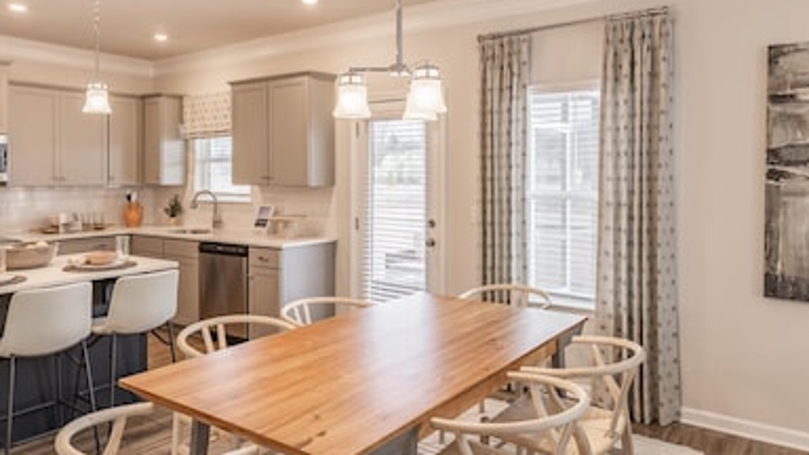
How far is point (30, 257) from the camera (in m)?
3.629
